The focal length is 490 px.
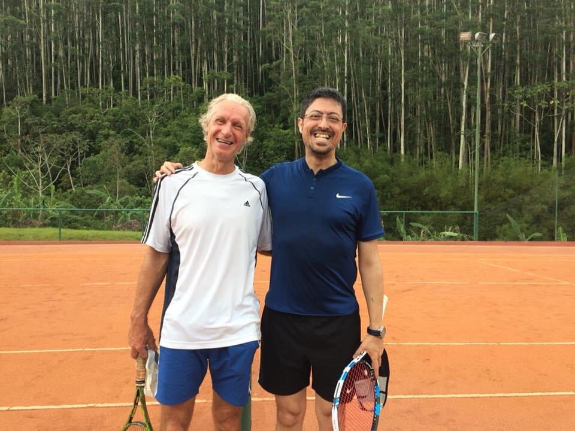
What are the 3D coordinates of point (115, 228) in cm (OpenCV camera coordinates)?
(-701, 55, 2014)

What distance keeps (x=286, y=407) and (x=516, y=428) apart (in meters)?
2.04

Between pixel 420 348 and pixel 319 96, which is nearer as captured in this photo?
pixel 319 96

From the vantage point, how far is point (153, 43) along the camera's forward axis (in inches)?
1790

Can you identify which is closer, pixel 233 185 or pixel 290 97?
pixel 233 185

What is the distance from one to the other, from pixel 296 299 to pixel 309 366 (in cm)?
41

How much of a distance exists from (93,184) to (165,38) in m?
20.9

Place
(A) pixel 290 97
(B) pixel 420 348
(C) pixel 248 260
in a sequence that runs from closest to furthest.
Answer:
(C) pixel 248 260
(B) pixel 420 348
(A) pixel 290 97

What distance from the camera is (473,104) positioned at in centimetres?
3725

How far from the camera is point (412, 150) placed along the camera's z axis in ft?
128

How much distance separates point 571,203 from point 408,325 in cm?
1820

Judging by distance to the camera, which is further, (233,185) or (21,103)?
(21,103)

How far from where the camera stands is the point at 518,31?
39.2 meters

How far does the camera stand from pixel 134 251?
16422mm

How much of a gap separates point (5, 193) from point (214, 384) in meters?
26.3

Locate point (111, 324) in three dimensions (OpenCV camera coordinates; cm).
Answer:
(-233, 144, 653)

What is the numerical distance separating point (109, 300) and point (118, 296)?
32 centimetres

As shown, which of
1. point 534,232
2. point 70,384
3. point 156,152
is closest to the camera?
point 70,384

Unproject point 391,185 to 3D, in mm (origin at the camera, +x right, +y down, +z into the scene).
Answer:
(6083, -1735, 28875)

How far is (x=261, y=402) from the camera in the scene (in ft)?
13.4

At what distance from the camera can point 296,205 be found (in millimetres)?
2578

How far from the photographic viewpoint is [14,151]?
31.9 m

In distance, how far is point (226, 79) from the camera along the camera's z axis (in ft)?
136
